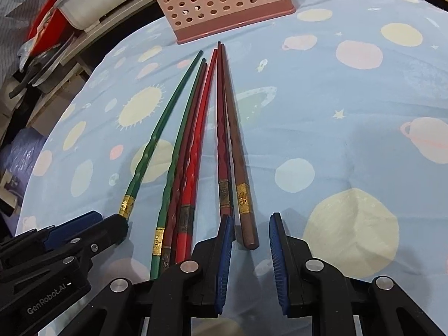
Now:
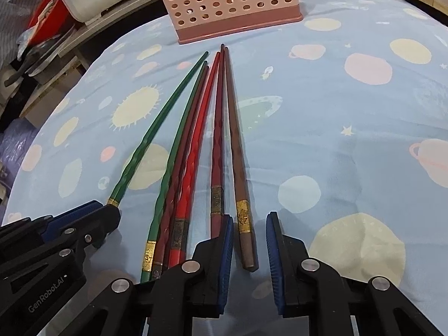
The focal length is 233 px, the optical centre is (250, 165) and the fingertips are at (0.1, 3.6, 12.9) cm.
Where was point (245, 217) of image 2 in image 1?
[245, 199]
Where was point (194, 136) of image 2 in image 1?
[196, 129]
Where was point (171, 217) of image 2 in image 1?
[177, 204]
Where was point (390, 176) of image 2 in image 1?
[381, 154]
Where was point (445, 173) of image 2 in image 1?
[437, 150]
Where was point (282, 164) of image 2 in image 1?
[278, 149]
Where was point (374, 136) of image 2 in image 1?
[365, 118]
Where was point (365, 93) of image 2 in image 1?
[356, 78]
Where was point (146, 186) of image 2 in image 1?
[153, 179]
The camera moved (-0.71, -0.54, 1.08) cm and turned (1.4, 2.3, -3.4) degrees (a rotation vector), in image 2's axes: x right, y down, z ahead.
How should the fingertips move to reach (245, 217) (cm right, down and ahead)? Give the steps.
In image 1: (245, 199)
Lens distortion: small
With the camera's turn undone = (245, 199) rotated by (-1.4, -2.3, 3.4) degrees = (233, 204)
Parallax in y = 204 - 217 = -13 px
Pixels from centre = 204 - 165 = 39 px
Depth = (focal length * move down - pixels from centre * move ahead) / parallax = (233 * (-0.54) - 39 * 1.08) / (-13) = (-125.82 - 42.12) / (-13) = -167.94 / (-13) = 12.9 cm
Right of the camera = (x - centre x) * depth / focal length = (245 - 250) * 12.9 / 233 = -0.3 cm
Down from the camera = (y - centre y) * depth / focal length = (217 - 165) * 12.9 / 233 = 2.9 cm
From the fingertips = (right, down, depth) - fingertips = (-0.3, 2.9, 12.9) - (0.1, 3.6, 12.9) = (-0.4, -0.7, 0.0) cm
Between the fingers? yes
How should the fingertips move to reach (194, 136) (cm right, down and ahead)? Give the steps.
In image 1: (196, 129)
Lens distortion: small
With the camera's turn undone = (196, 129) rotated by (-1.4, -2.3, 3.4) degrees = (188, 131)
Parallax in x = 188 - 194 = -6 px, too small to triangulate
Depth by eye ≈ 17.3 cm
Right of the camera = (x - centre x) * depth / focal length = (194 - 250) * 17.3 / 233 = -4.2 cm
Down from the camera = (y - centre y) * depth / focal length = (136 - 165) * 17.3 / 233 = -2.2 cm
From the fingertips = (right, down, depth) - fingertips = (-4.2, -2.2, 17.3) - (0.1, 3.6, 12.9) = (-4.3, -5.8, 4.4) cm
Between the fingers? no
